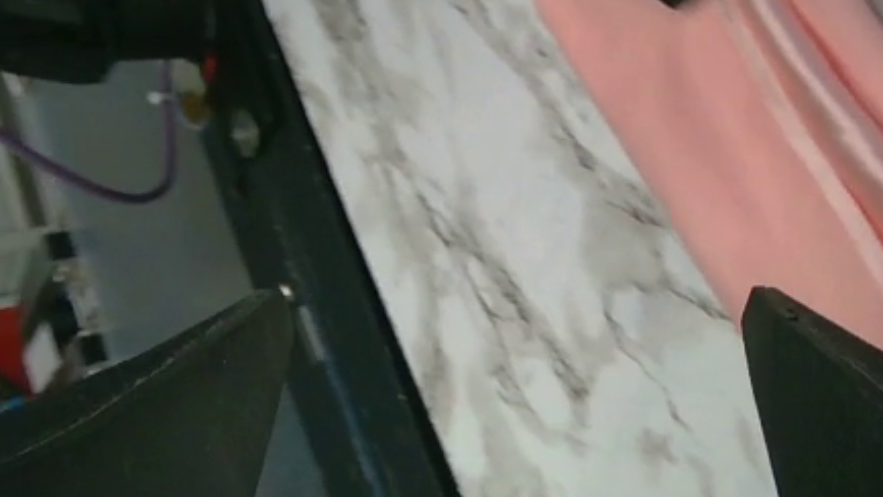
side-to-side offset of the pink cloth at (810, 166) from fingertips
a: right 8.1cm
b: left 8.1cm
a
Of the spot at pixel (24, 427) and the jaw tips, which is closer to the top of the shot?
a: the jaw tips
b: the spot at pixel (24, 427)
a
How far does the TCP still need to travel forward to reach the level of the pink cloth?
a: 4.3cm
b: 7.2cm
b
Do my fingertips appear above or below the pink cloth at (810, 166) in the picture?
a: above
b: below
b
